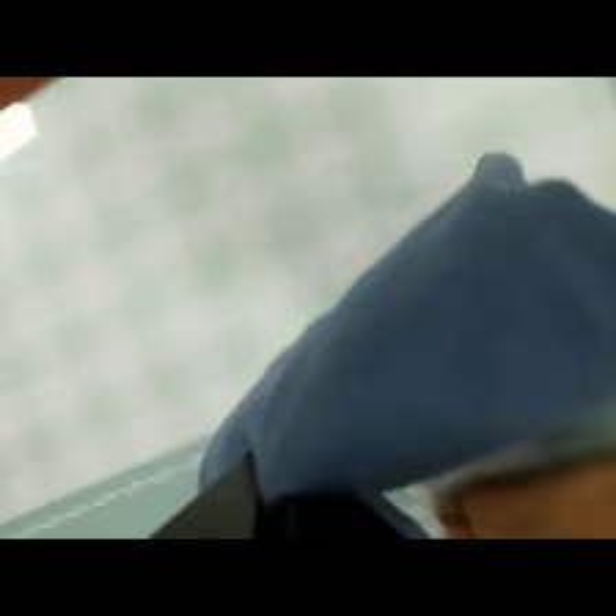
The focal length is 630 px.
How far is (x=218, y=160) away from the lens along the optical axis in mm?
559

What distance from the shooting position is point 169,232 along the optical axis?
1.901ft

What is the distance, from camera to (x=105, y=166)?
1.944 feet

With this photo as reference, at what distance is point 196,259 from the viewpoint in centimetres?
57.2

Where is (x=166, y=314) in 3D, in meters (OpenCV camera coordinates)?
(-0.094, -0.026, 0.587)

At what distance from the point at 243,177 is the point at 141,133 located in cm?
10.8

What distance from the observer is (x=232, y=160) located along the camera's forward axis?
1.820 feet

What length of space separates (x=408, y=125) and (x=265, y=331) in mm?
206

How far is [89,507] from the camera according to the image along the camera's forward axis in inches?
24.90

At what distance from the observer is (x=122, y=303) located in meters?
0.601

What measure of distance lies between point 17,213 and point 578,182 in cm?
50.5

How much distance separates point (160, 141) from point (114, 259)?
0.118m

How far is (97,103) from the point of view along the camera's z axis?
591 millimetres

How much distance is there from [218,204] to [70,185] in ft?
0.512

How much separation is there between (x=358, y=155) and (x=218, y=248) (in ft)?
0.477

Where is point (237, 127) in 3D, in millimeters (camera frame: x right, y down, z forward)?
(-26, -186, 547)

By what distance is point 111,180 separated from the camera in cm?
59.2

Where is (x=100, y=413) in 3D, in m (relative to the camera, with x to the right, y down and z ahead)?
(-0.164, 0.071, 0.620)
